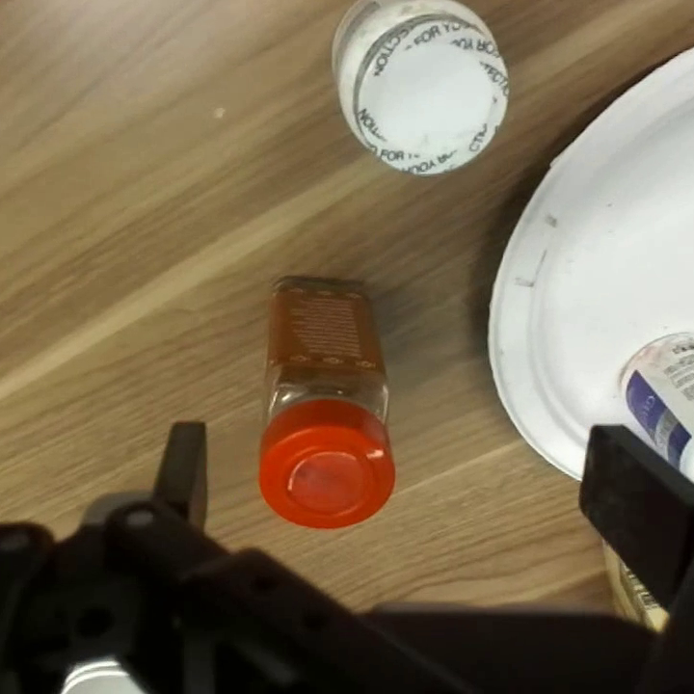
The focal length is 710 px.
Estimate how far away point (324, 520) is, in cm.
23.2
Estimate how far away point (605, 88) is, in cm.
26.2
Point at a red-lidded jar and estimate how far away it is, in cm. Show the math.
Position in the image: (327, 461)
Endpoints: (267, 399), (386, 407)
Span in the image = √((386 - 267)² + (407 - 399)²) = 119 px
True span ≈ 4.0 cm
Distance = focal length × true span / span in the image = 710 × 4.0 / 119 = 23.9 cm
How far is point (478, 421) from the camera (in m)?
0.34
